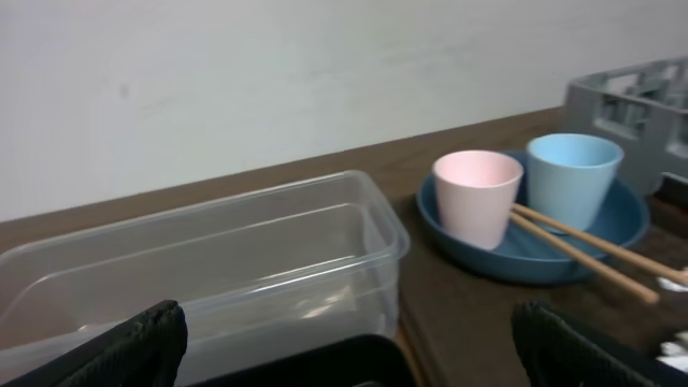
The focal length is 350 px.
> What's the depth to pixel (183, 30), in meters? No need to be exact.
~0.50 meters
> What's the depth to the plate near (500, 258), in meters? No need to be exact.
~0.28 meters
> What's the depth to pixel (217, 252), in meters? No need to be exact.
~0.34 meters
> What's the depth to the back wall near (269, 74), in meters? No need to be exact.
~0.55 meters
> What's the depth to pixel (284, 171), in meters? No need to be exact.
~0.59 meters
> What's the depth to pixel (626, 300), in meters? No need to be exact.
~0.28 meters
